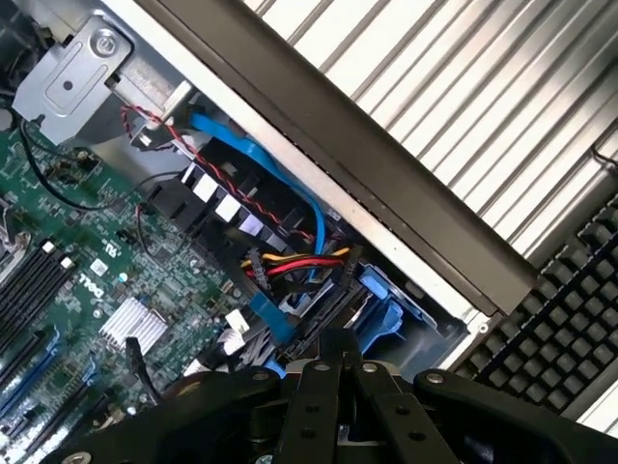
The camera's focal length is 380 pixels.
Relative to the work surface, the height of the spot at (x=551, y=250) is 0.016 m.
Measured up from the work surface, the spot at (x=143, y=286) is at 0.018 m.
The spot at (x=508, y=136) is 0.000 m above the work surface.
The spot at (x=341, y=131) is 0.175 m above the work surface.
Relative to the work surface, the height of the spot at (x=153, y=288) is 0.018 m.
